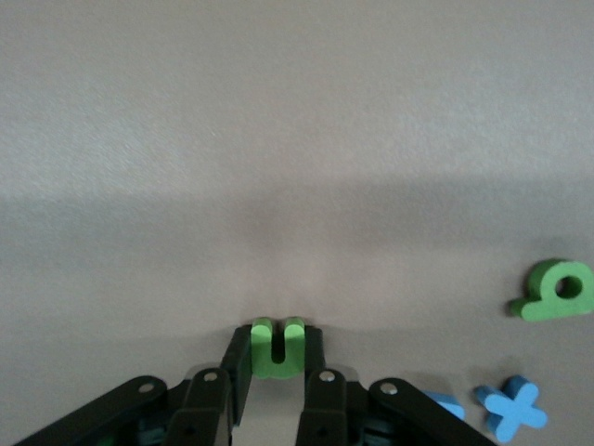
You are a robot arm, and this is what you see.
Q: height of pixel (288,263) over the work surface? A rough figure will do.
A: 0 cm.
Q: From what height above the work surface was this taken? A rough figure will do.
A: 15 cm.
